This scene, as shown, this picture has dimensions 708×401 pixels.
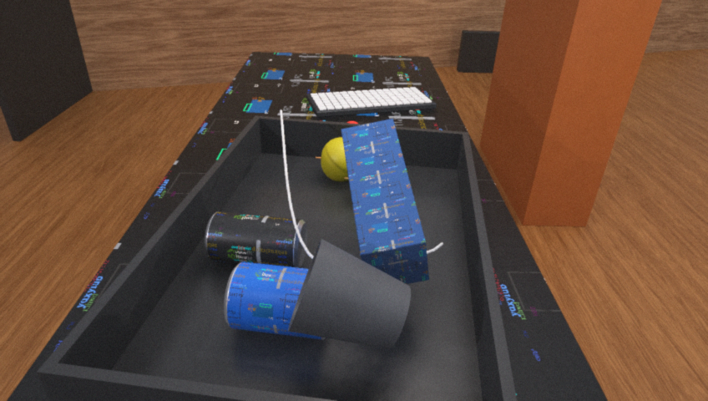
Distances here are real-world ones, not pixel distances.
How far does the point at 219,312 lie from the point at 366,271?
0.730 ft

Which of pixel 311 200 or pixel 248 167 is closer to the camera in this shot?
pixel 311 200

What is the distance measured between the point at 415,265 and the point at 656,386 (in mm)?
1115

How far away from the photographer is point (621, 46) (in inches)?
60.25

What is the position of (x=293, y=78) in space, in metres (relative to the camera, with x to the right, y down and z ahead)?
(-0.172, -0.345, 1.365)

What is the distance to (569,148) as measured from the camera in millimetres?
1714

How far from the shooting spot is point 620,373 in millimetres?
1287

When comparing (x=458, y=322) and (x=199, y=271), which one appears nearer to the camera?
(x=458, y=322)

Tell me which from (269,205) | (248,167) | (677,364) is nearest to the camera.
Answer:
(269,205)

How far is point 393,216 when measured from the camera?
0.514 metres

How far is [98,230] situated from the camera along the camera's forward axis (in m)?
1.781

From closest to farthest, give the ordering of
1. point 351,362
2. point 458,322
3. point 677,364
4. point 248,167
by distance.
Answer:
point 351,362 < point 458,322 < point 248,167 < point 677,364

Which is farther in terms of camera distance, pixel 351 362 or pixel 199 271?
pixel 199 271

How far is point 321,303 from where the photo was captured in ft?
1.365

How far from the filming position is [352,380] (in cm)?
49.2

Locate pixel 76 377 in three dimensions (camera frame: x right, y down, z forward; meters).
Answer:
(-0.232, 0.147, 0.401)

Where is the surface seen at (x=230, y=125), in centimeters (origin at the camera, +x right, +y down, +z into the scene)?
(-27.2, -16.5, 106.1)

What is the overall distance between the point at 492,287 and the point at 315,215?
12.92 inches

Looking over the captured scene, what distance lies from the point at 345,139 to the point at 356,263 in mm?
210

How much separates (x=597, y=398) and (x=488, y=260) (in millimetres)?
173

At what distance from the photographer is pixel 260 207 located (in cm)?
77.0

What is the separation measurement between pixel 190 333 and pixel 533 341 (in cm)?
38.8

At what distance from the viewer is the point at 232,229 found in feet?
2.006
